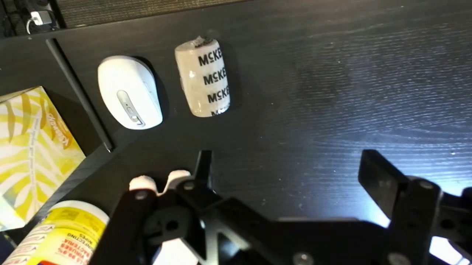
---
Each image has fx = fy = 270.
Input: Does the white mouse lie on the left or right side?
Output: left
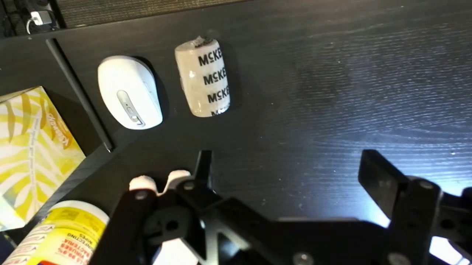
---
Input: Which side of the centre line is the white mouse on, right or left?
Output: left
